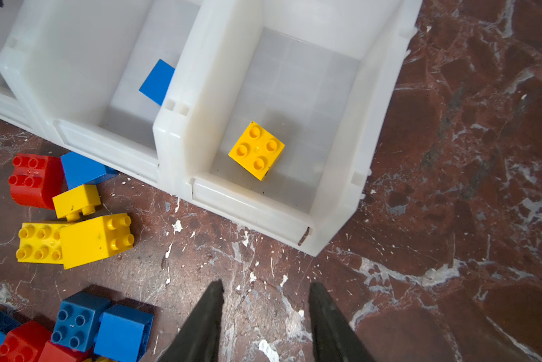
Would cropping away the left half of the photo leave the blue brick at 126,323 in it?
No.
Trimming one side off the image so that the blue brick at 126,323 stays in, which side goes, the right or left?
Right.
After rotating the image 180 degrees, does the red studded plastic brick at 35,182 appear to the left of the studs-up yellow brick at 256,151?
No.
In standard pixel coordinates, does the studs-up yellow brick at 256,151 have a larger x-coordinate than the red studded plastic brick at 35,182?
Yes.
